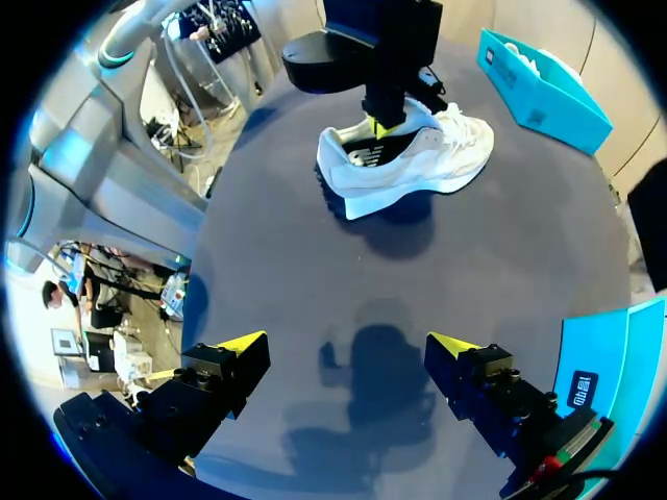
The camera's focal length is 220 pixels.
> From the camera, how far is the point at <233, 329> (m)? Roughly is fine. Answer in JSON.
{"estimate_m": 0.29}
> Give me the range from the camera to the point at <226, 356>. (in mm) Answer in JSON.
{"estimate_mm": 70}
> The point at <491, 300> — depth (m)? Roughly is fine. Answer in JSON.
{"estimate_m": 0.24}
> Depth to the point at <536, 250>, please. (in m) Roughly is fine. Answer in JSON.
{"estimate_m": 0.24}
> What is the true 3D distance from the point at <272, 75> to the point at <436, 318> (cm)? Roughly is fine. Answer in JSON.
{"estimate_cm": 198}
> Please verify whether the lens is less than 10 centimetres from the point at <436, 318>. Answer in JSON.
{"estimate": false}
